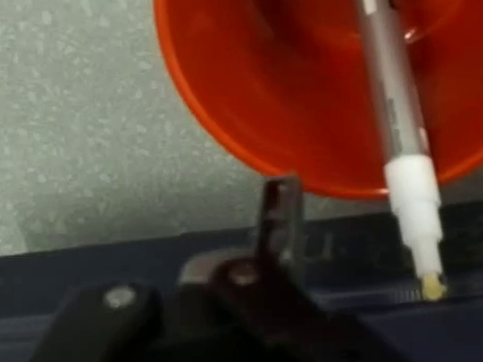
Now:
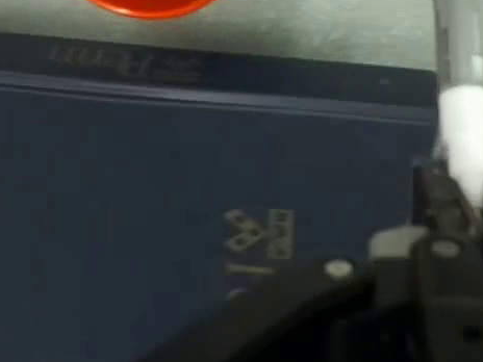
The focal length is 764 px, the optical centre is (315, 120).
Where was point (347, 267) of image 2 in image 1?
on the gripper
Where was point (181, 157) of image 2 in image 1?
out of view
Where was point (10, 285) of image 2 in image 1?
out of view
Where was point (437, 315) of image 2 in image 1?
on the gripper
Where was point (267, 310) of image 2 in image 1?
on the gripper
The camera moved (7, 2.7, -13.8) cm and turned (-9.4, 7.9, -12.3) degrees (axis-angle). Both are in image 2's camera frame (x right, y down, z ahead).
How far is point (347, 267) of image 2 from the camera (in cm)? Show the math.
Match in image 1: it moves with the camera, so can't triangulate
Depth by eye ~ 12.1 cm
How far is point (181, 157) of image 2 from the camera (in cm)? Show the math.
Match in image 1: out of view, so can't triangulate
Depth by eye ~ 36.7 cm
